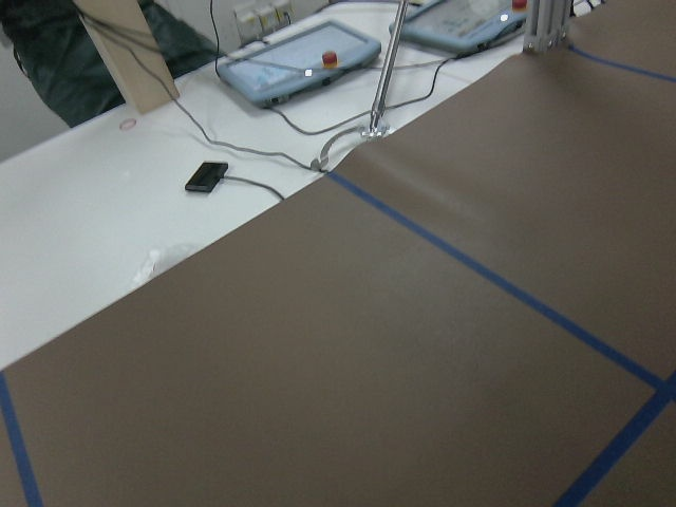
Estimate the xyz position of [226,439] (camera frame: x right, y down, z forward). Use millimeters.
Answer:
(-87, 144, 382)

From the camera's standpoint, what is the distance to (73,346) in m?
0.476

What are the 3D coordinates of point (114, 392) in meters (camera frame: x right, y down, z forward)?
(-0.196, 0.120, 0.431)

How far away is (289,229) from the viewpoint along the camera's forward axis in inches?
21.21

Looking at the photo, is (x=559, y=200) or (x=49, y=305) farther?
(x=49, y=305)

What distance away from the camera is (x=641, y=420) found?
336mm

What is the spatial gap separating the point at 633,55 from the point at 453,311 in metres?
0.500

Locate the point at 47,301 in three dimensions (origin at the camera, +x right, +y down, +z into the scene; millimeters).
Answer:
(-364, 57, 611)

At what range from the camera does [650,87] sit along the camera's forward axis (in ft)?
1.986

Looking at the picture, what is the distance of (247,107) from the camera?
882mm

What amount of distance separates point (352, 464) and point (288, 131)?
0.582m

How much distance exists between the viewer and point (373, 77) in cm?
88.2

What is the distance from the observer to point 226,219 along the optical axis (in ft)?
2.215

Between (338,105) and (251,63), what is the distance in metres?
0.233

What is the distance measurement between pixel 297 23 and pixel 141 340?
827 mm

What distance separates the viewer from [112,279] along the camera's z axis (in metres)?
0.622

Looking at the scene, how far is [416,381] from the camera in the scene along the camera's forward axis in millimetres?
387

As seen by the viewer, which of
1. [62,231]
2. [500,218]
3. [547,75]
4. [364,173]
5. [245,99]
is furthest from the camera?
[245,99]

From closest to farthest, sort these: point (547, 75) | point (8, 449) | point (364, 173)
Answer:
point (8, 449)
point (364, 173)
point (547, 75)

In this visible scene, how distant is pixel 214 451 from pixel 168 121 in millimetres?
686

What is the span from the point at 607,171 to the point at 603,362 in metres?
0.236

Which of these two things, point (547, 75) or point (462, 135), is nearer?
point (462, 135)

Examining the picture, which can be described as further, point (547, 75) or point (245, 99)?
point (245, 99)
